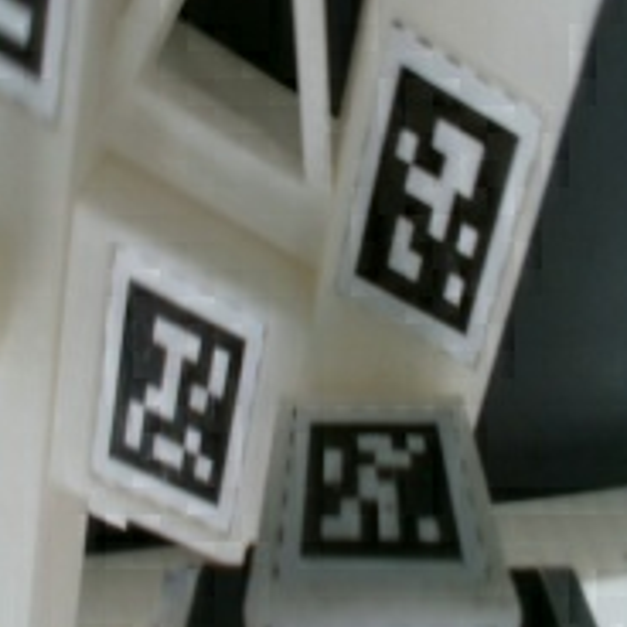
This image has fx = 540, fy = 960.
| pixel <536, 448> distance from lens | 20.4 cm |
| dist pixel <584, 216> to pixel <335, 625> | 15.6 cm |
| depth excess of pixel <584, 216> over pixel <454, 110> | 9.4 cm |
